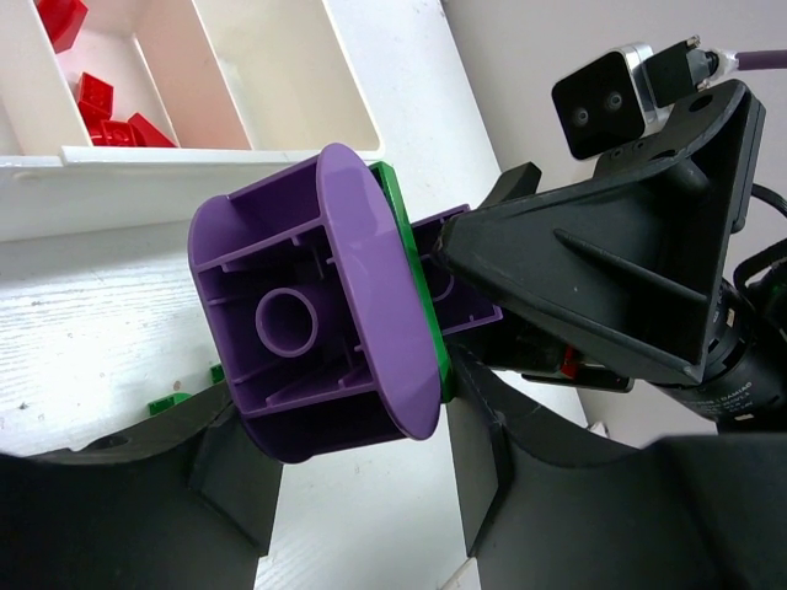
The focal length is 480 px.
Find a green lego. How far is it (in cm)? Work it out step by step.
Pixel: (384, 172)
Opposite edges: (379, 163), (453, 395)
Size in the image = √((453 − 379)² + (395 − 163)²) = 244 px
Physical size ≈ 6.1 cm
Depth = focal length × physical size / size in the image = 480 × 6.1 / 244 = 12.0 cm
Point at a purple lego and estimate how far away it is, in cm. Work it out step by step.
Pixel: (308, 291)
Opposite edges: (269, 177), (359, 445)
Size in the image = √((359 − 269)² + (445 − 177)²) = 283 px
Physical size ≈ 6.0 cm
Depth = focal length × physical size / size in the image = 480 × 6.0 / 283 = 10.2 cm
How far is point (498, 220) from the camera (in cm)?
12.2
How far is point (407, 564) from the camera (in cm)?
35.5
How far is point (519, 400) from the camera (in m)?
0.098
